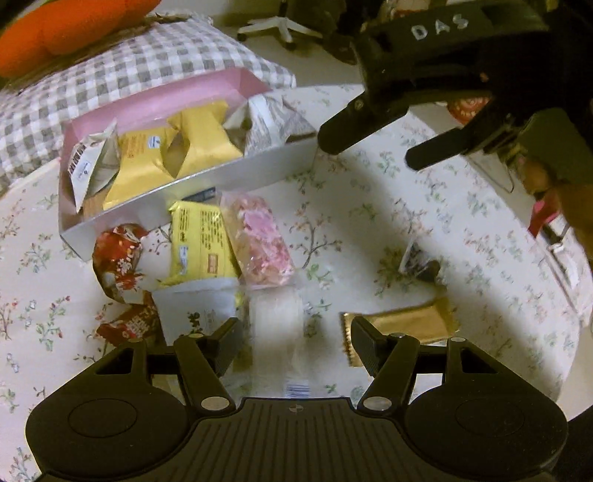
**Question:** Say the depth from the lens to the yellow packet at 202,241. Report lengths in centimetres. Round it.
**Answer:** 19 cm

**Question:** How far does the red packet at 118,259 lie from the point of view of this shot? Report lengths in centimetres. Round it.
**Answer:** 17 cm

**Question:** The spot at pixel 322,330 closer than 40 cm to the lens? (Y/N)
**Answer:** Y

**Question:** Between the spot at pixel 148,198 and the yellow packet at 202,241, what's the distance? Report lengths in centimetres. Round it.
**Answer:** 6 cm

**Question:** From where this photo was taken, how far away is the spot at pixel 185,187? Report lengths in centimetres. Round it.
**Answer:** 20 cm

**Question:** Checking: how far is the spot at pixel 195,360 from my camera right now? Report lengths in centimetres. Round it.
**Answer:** 8 cm

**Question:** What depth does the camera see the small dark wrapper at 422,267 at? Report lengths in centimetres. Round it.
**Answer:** 23 cm

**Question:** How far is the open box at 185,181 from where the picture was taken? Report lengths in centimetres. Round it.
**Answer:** 20 cm

